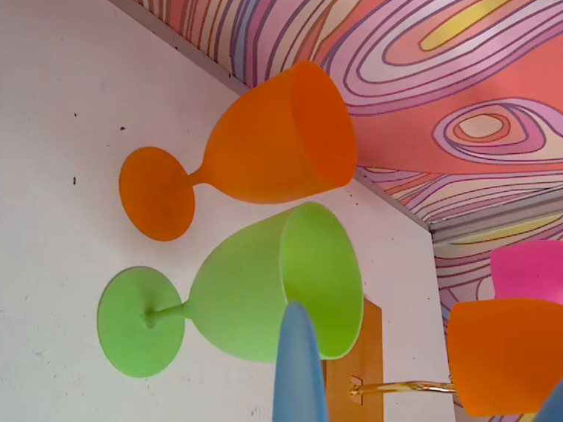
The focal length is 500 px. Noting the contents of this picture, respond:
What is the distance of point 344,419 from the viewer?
0.520 metres

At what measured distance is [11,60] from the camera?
35.1 centimetres

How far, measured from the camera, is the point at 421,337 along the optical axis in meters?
0.763

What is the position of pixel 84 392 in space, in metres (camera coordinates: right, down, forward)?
(-0.126, 0.110, 0.337)

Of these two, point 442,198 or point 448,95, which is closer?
point 448,95

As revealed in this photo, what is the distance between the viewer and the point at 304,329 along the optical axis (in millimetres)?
119

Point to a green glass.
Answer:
[254,286]

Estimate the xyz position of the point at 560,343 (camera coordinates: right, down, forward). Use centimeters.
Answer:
(19.7, 8.7, 33.9)

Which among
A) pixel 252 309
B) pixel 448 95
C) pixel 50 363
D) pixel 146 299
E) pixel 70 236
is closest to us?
pixel 252 309

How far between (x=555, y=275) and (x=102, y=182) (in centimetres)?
44.1

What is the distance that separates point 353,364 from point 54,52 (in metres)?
0.412

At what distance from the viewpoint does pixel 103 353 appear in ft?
1.158

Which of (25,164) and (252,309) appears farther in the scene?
(25,164)

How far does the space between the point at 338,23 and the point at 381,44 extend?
60 millimetres

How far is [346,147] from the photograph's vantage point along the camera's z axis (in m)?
0.360

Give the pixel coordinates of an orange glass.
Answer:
[515,349]

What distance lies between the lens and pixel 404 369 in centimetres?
69.5

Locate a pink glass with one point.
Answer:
(561, 272)

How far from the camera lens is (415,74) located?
1.925 feet

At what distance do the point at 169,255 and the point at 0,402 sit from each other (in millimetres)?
153
